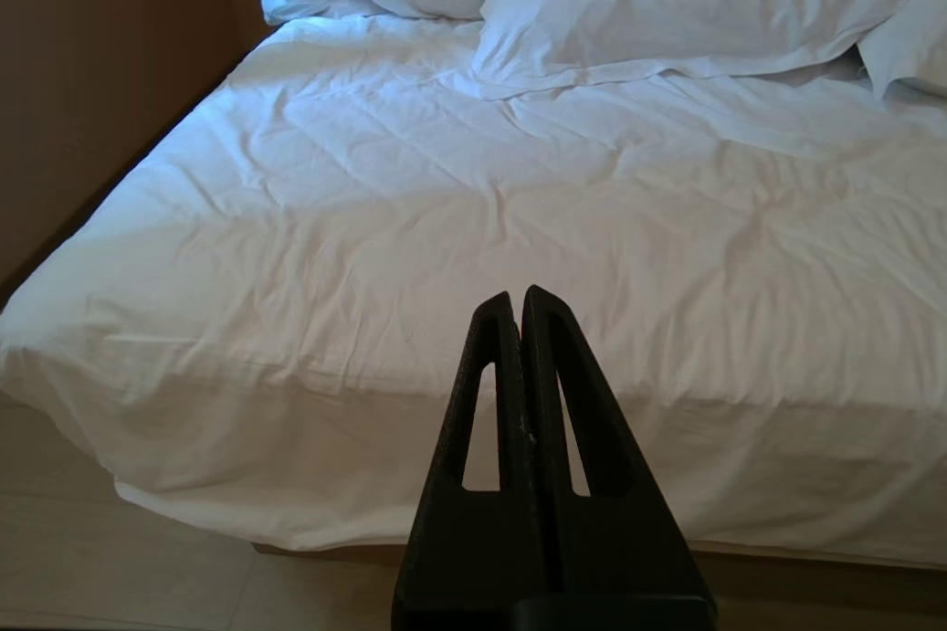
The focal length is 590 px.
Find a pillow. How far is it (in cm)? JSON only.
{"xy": [556, 42], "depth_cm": 98.8}
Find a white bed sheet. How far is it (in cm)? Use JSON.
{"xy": [783, 229], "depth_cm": 67.2}
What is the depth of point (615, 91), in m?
0.97
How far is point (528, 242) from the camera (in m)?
0.67
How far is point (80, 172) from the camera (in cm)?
189.7
